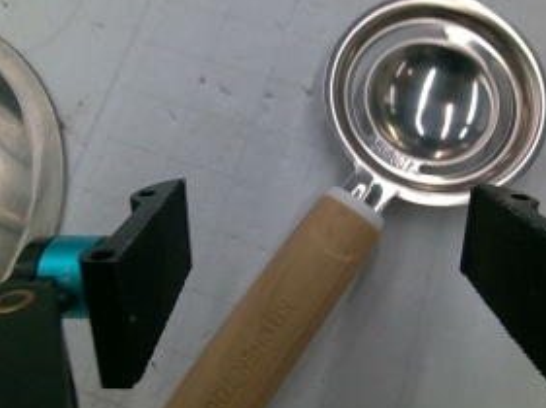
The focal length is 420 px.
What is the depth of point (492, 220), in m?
0.089
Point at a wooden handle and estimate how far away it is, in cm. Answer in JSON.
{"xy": [241, 368], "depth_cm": 11.5}
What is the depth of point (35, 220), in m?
0.142
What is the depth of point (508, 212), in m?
0.084
